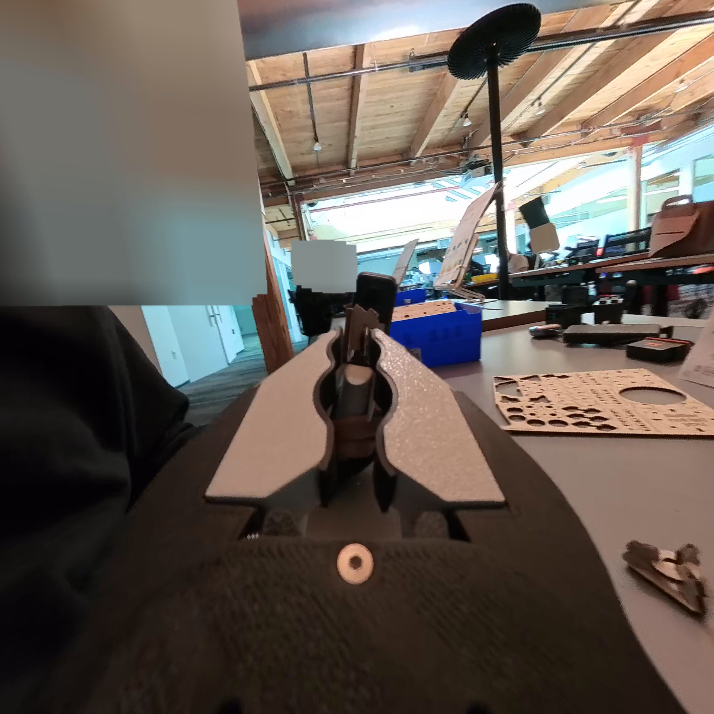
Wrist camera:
Q: How far does the camera sit from the spot at [686, 71]?
A: 426.8 centimeters
Q: How far back from the spot at [597, 352] is the spot at [156, 359] along the optical axis?
A: 320.4 centimeters
Q: Let me know the depth of the spot at [441, 459].
A: 7.2 centimeters
